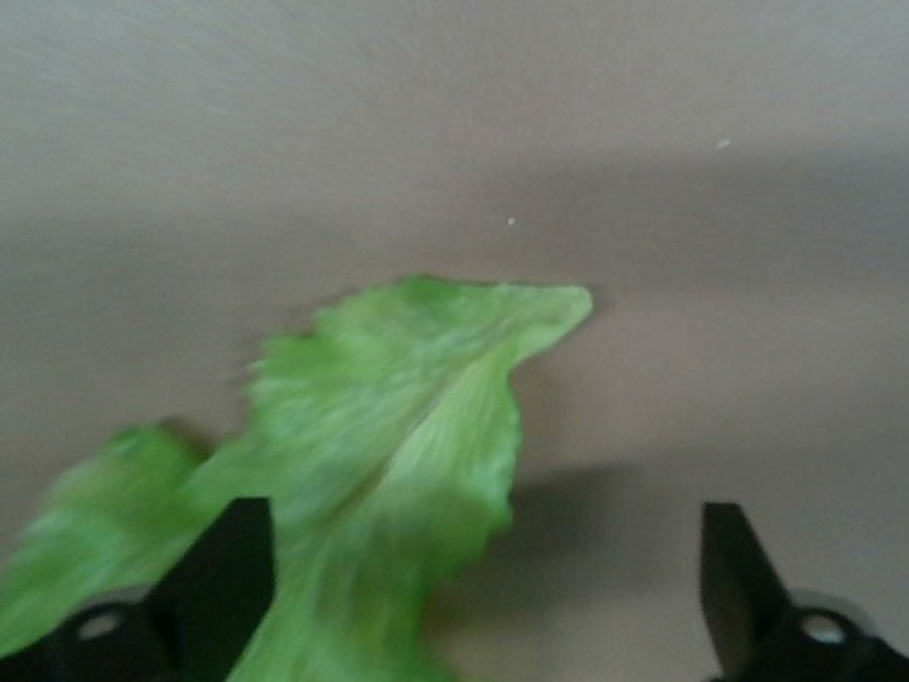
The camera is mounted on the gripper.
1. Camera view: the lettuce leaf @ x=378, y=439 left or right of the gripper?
Left.
